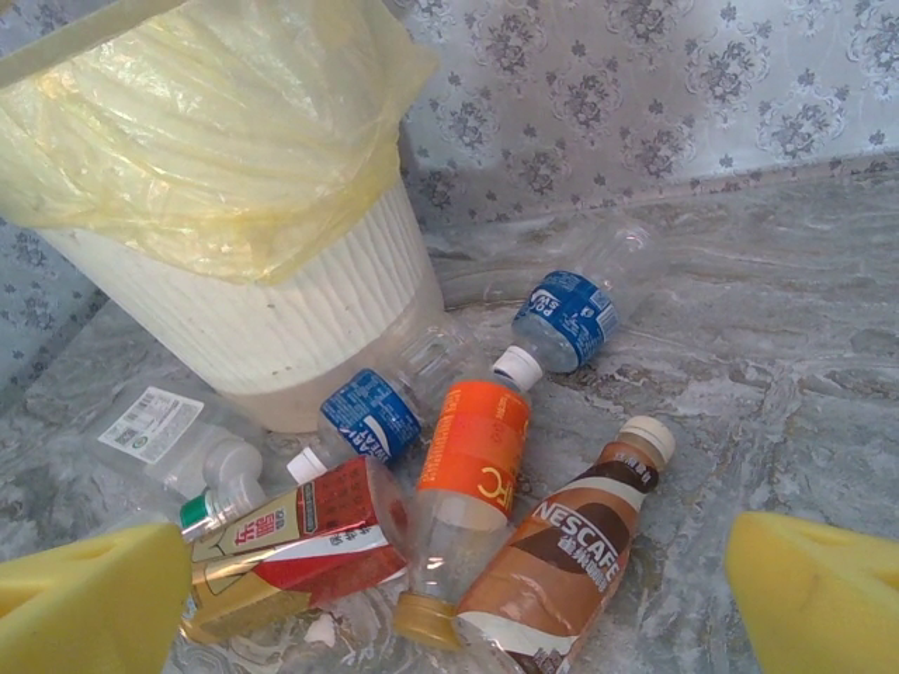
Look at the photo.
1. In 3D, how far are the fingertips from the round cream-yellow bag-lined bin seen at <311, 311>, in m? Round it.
0.30
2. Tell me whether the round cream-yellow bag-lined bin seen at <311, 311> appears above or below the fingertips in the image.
above
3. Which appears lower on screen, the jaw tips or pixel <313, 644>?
pixel <313, 644>
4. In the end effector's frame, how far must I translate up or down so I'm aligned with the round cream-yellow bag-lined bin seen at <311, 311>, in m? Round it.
down: 0.07
